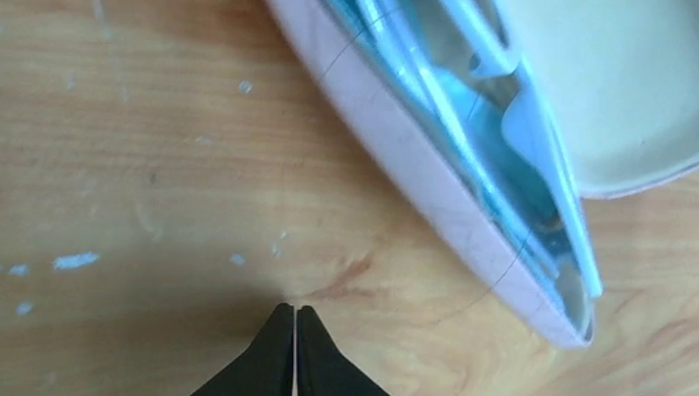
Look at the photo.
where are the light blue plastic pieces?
in the open pale pink case
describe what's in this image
A dark gripper tip points at a scuffed wood-grain surface, with an open pale pink case holding light blue plastic items at the upper right.
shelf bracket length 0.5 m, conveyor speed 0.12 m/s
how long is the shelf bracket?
The shelf bracket is 0.5 m long.
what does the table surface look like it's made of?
It looks like wood, with a visible grain.
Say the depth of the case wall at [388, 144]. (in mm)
128 millimetres.
